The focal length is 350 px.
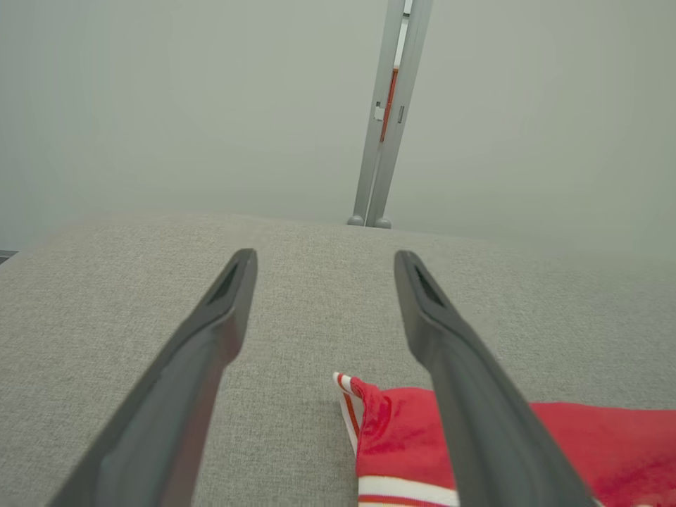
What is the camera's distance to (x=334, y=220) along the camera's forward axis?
854 millimetres

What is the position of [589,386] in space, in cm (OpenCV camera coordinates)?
(20.8, 11.0, 29.3)

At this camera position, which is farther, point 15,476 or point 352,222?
point 352,222

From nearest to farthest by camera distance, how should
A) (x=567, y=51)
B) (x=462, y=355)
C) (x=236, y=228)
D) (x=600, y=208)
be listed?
(x=462, y=355)
(x=236, y=228)
(x=567, y=51)
(x=600, y=208)

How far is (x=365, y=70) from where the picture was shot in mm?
691

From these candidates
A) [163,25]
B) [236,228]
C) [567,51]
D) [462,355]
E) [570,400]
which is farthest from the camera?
[567,51]

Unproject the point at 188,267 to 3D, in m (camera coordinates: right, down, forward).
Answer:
(-0.159, 0.014, 0.358)

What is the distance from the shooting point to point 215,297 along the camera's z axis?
84 mm

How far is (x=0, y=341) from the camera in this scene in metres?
0.250

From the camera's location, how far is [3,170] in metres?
0.713

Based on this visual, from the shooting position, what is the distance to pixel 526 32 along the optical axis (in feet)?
2.214

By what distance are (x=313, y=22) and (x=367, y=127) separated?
231 millimetres

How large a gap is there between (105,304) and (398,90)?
2.176 ft

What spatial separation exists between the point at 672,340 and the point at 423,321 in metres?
0.437

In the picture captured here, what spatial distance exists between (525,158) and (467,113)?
0.187 meters

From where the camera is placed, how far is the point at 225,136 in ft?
2.393

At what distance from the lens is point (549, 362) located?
0.307m

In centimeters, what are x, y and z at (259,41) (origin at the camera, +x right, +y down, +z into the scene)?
(-15.1, -41.5, 64.4)

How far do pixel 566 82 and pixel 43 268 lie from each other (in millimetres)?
966

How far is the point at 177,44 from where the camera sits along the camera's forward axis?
24.77 inches

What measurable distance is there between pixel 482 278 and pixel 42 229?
98.6cm

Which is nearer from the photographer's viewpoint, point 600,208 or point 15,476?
point 15,476
